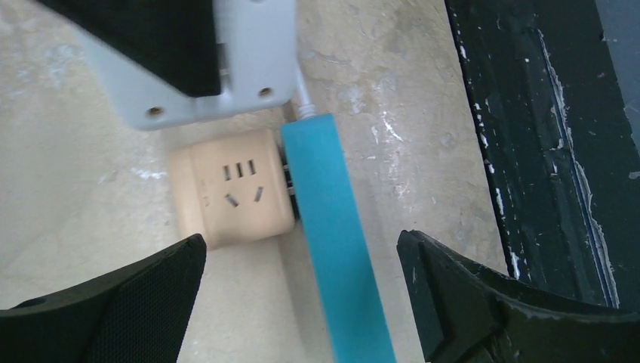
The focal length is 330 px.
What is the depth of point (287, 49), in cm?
11.3
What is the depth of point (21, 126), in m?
0.215
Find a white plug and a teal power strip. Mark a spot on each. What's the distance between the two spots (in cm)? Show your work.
White plug: pixel (234, 208), depth ≈ 16.3 cm
Teal power strip: pixel (345, 279), depth ≈ 16.9 cm
Gap across the image ≈ 6.7 cm
Depth gap = 16.9 − 16.3 = 0.6 cm
Total distance = √(gap across the image² + depth gap²) = √(6.7² + 0.6²) = 6.7 cm
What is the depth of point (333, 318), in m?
0.167
